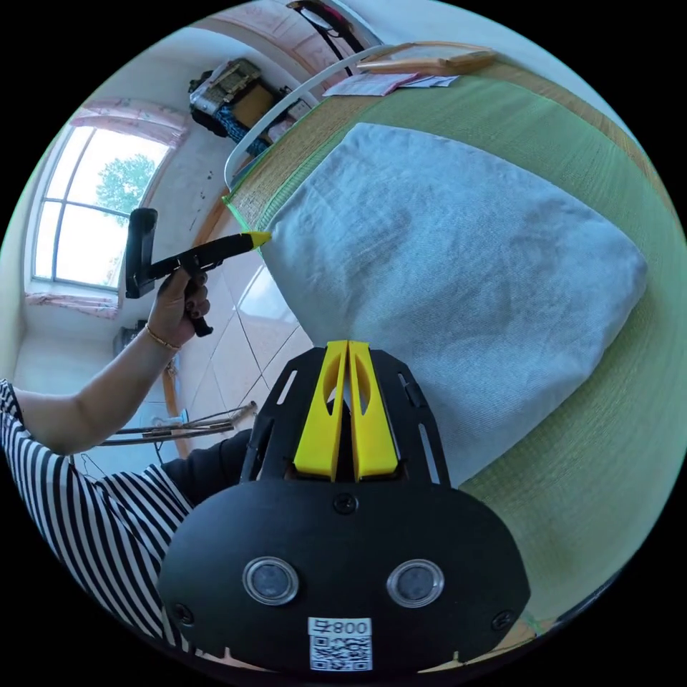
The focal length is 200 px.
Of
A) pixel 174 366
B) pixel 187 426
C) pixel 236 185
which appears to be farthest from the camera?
pixel 174 366

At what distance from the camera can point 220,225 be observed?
7.970ft

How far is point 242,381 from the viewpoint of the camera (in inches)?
61.51

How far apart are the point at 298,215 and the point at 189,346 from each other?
3.124 m

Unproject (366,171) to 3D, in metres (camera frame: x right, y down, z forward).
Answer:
(0.028, -0.273, 0.238)

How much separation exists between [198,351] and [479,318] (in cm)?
294.1

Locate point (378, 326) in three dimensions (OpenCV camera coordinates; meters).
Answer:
(0.035, -0.026, 0.229)

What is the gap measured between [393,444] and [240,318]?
1915 millimetres

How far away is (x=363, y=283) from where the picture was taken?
0.241 m

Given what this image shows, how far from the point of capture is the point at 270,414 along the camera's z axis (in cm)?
7.5

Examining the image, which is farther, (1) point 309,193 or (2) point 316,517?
(1) point 309,193

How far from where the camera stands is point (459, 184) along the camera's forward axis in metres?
0.173

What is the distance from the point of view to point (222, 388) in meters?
1.765

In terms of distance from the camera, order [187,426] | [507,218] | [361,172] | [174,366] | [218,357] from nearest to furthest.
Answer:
[507,218]
[361,172]
[187,426]
[218,357]
[174,366]

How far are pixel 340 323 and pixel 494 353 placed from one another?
180mm

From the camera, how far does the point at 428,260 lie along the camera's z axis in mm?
206

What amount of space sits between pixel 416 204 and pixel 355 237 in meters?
0.093

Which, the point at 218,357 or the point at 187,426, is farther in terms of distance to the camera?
the point at 218,357

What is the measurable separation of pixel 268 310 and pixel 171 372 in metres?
3.167

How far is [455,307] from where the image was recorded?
7.64 inches

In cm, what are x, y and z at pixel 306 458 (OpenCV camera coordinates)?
(-1.4, 3.6, 6.1)

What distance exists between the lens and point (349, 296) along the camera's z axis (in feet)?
0.815

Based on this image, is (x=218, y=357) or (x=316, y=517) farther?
(x=218, y=357)
